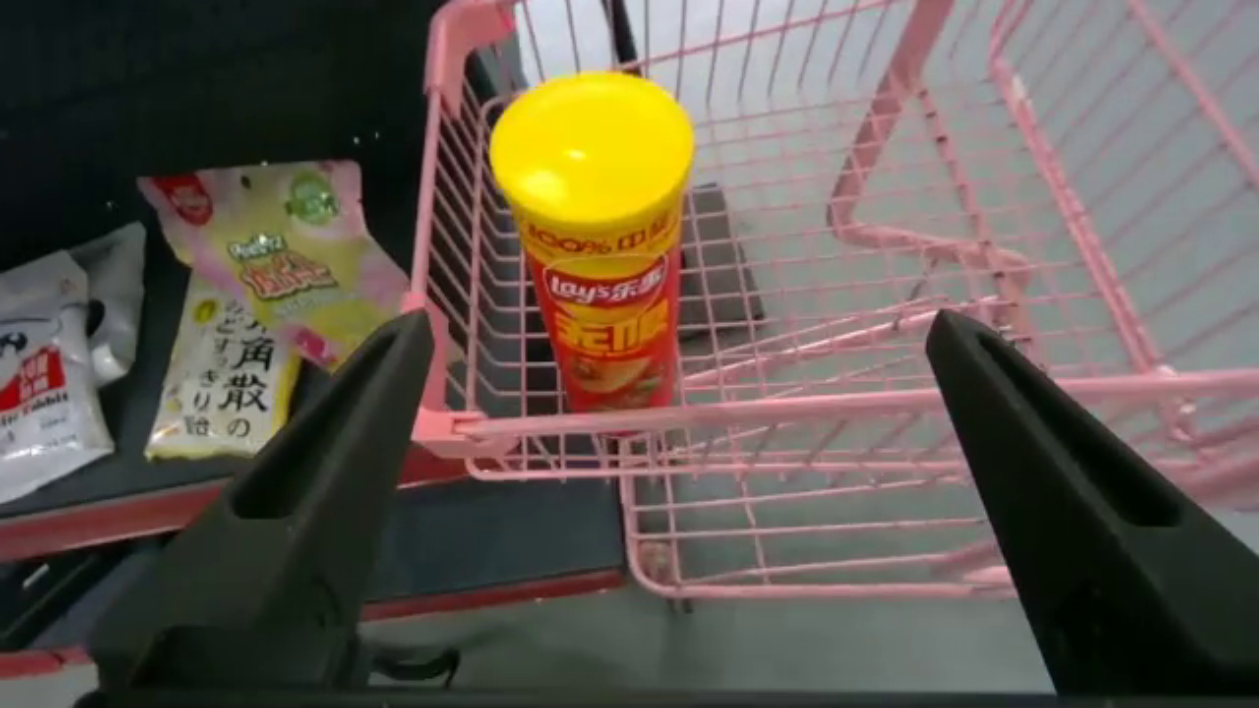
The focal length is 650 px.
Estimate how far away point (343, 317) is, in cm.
49.1
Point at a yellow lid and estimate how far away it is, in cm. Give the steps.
Location: (593, 140)
Edge pixels: (490, 150), (693, 150)
Apparent size = 693 − 490 = 203 px
Real size ≈ 7.2 cm
Distance from the camera = focal length × real size / apparent size = 650 × 7.2 / 203 = 23.1 cm
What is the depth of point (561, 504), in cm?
89.5
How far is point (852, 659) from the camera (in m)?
0.858
